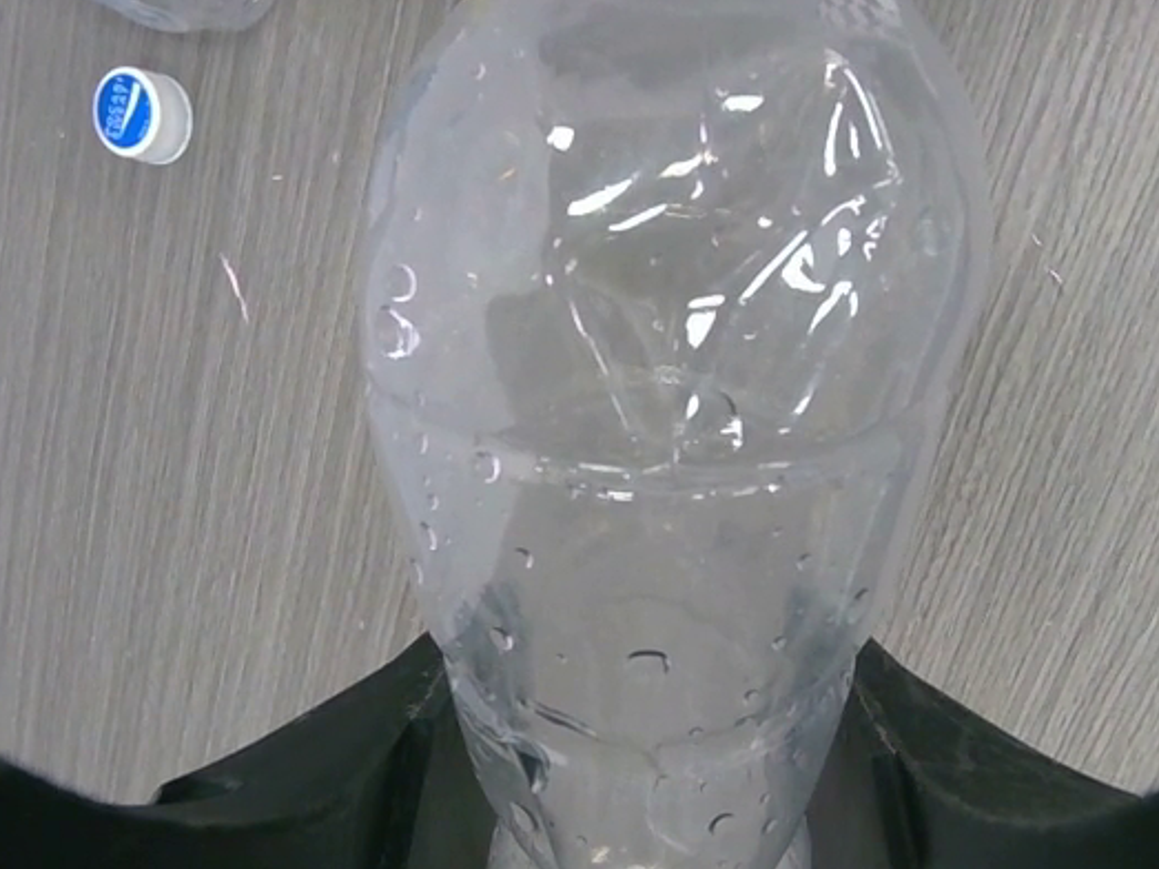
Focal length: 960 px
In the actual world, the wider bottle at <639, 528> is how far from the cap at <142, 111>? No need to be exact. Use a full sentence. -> The wider bottle at <639, 528> and the cap at <142, 111> sit about 330 mm from each other.
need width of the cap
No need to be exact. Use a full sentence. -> A grasp on the cap requires a jaw opening of about 32 mm.
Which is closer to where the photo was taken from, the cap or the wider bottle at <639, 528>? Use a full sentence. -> The cap and the wider bottle at <639, 528> differ in depth, and the closer of them is the wider bottle.
